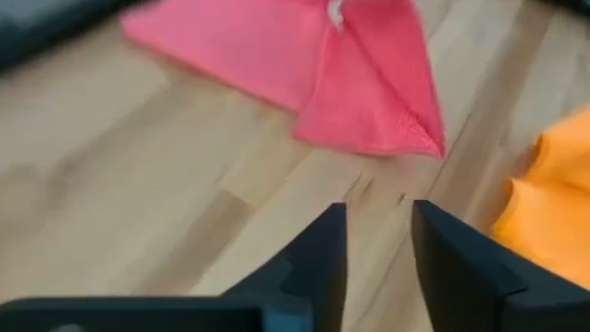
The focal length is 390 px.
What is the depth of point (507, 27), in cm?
47.5
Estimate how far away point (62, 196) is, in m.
0.26
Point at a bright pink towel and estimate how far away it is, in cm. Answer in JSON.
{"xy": [315, 45], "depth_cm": 38.3}
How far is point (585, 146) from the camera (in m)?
0.31
